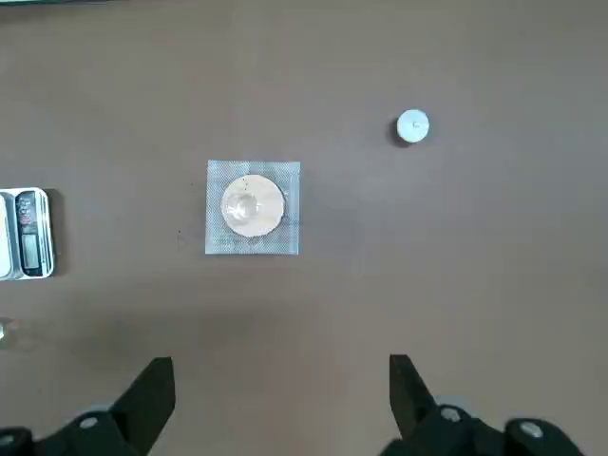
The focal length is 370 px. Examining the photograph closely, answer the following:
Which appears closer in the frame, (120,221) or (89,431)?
(89,431)

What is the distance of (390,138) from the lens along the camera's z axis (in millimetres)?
619

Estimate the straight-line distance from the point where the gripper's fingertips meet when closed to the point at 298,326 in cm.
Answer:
48.5

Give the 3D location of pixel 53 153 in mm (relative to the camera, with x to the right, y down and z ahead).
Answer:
(-421, -128, 611)

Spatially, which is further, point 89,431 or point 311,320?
point 311,320

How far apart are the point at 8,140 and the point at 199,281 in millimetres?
396

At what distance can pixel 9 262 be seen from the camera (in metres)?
0.582

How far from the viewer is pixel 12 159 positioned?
610mm

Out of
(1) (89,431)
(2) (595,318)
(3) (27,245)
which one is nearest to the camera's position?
(1) (89,431)

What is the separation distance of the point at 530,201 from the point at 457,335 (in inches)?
10.33

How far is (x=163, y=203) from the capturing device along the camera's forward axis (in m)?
0.617

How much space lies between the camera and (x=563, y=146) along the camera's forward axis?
0.624m

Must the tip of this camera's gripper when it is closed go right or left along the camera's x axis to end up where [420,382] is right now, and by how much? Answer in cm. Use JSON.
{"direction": "right", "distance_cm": 4.6}

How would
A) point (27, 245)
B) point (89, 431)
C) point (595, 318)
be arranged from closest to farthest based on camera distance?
point (89, 431) → point (27, 245) → point (595, 318)

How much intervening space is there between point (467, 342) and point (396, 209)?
0.861 feet

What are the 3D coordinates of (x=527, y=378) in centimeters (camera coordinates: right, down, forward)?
(38.9, 26.1, 63.7)

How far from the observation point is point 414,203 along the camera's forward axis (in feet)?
2.047

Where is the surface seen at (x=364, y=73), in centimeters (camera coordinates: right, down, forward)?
(9.9, -26.2, 61.5)

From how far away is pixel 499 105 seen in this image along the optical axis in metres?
0.620

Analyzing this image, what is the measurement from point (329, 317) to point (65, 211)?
481mm

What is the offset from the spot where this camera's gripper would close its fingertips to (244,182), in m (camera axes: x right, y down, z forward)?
(-0.073, -0.117, 0.338)

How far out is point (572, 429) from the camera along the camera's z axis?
641mm

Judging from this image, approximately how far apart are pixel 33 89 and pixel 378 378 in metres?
0.758

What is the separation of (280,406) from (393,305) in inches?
10.28

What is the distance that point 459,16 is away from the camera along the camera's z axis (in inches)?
24.17

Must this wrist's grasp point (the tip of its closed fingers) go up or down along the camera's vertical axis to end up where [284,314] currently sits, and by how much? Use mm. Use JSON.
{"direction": "down", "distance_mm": 91}

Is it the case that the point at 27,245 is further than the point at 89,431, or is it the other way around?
the point at 27,245
